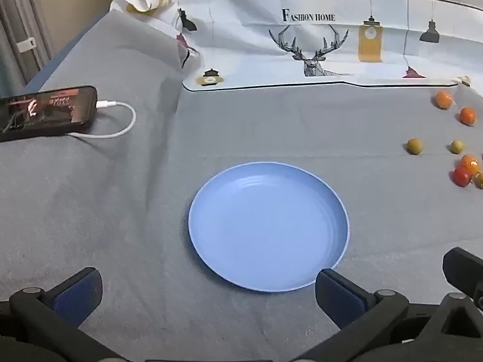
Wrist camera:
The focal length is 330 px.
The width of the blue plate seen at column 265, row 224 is 200 mm.
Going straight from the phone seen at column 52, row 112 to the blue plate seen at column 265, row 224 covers 293 mm.
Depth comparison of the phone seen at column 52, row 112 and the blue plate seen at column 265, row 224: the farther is the blue plate.
